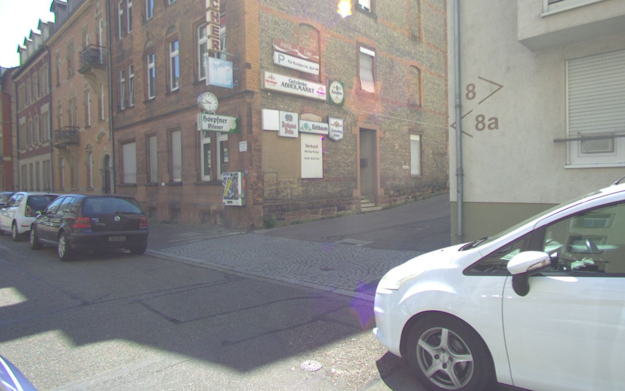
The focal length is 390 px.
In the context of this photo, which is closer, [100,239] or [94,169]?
[100,239]

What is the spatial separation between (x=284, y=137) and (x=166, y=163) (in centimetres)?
582

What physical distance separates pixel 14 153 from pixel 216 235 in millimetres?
40840

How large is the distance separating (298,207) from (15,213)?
28.1 ft

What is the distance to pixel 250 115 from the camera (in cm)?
1203

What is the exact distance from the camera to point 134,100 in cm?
1791

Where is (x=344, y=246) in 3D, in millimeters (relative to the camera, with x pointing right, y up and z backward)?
(789, -1195, -9489)

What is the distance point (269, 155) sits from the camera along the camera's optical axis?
12602mm

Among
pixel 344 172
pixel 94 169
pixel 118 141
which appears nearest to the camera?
pixel 344 172

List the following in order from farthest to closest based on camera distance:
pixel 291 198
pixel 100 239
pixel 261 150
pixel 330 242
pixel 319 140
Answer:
1. pixel 319 140
2. pixel 291 198
3. pixel 261 150
4. pixel 330 242
5. pixel 100 239

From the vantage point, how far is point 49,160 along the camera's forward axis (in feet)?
94.5

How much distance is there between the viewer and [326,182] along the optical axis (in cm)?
1459

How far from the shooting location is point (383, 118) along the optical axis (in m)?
17.1

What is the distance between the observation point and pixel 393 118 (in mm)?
17762

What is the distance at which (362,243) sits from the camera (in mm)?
9717

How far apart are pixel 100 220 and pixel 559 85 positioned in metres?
8.98

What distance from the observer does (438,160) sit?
20889 mm

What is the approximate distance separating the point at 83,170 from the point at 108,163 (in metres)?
3.36

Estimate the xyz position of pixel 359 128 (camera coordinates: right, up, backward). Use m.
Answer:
(1.94, 2.68, -15.91)

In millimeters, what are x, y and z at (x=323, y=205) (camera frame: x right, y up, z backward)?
(430, -359, -14415)

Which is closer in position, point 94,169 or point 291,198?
point 291,198

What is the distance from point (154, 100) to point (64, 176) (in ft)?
46.5

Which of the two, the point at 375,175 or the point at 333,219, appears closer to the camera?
the point at 333,219
